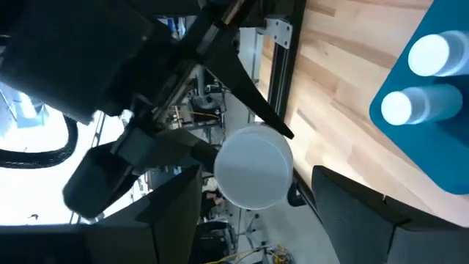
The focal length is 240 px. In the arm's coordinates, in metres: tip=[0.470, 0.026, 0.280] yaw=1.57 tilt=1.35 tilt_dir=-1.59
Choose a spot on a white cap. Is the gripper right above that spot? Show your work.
White cap: pixel (253, 169)
Spot straight below the gripper: (258, 175)
Error right in the picture ≈ 0.000 m
Error up in the picture ≈ 0.003 m
Picture right, in the arm's axes = (cos(yaw), sin(yaw)) = (cos(1.57), sin(1.57)) = (0.001, 1.000)
Picture up, in the arm's axes = (-sin(yaw), cos(yaw)) = (-1.000, 0.001)
Move = error right · picture right + error up · picture up = 0.000 · (0.001, 1.000) + 0.003 · (-1.000, 0.001) = (-0.003, 0.000) m
Goal = tip + move = (0.470, 0.026) + (-0.003, 0.000) = (0.467, 0.026) m
Distance to move = √((-0.003)² + 0.000²) = 0.003 m
Lined up (within 0.02 m)? 0.003 < 0.02, so yes
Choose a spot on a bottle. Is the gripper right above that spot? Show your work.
Bottle: pixel (414, 105)
Spot straight below the gripper: (258, 175)
Error right in the picture ≈ -0.094 m, ignoring height (the point only appears right of the landing spot because of the viewpoint)
Error up in the picture ≈ 0.003 m
Picture right, in the arm's axes = (cos(yaw), sin(yaw)) = (cos(1.57), sin(1.57)) = (0.001, 1.000)
Picture up, in the arm's axes = (-sin(yaw), cos(yaw)) = (-1.000, 0.001)
Move = error right · picture right + error up · picture up = -0.094 · (0.001, 1.000) + 0.003 · (-1.000, 0.001) = (-0.003, -0.094) m
Goal = tip + move = (0.470, 0.026) + (-0.003, -0.094) = (0.467, -0.068) m
Distance to move = √((-0.003)² + (-0.094)²) = 0.094 m
Lined up (within 0.02 m)? 0.094 ≥ 0.02, so no
